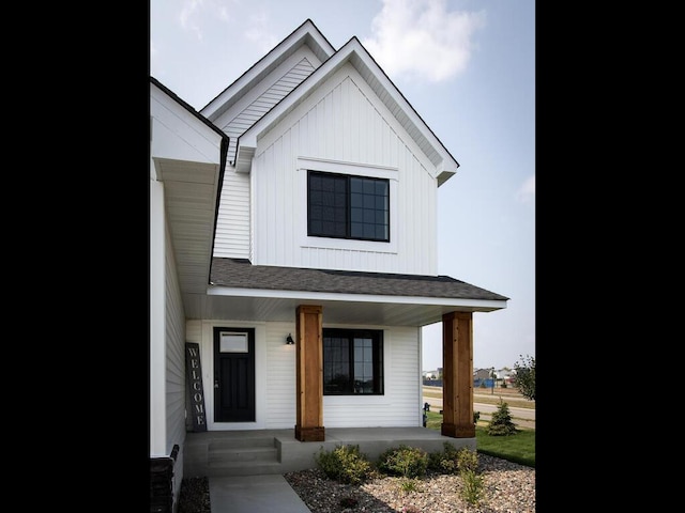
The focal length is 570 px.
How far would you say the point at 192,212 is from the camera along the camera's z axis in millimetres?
4977

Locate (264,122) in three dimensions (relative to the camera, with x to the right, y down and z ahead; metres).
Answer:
(-1.38, -2.39, 10.07)

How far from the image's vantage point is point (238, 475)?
8578 mm

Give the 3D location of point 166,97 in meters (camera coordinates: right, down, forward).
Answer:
(-1.24, -1.12, 4.00)

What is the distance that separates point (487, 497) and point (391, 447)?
2.23 meters

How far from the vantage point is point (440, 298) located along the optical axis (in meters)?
9.30

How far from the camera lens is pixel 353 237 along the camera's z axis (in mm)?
10750

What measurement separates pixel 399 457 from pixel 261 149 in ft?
19.2

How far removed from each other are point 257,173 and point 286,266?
5.88ft

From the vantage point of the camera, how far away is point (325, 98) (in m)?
11.0

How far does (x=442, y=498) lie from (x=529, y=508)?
105cm

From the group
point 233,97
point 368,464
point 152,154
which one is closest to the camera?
point 152,154

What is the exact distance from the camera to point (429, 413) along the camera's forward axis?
2192cm

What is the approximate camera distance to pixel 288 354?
36.1 feet

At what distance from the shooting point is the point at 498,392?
1959cm

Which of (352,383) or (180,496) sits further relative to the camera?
(352,383)

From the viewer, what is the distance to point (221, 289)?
8.23 m

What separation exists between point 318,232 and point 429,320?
277cm

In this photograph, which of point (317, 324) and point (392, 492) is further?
point (317, 324)

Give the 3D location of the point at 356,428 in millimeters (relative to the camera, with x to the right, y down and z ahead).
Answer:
(281, 3336, 11008)

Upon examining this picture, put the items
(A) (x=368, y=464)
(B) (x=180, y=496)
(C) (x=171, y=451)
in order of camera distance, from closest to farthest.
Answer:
(C) (x=171, y=451), (B) (x=180, y=496), (A) (x=368, y=464)

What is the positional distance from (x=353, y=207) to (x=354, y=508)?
564cm

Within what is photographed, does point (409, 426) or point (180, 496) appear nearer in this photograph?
point (180, 496)
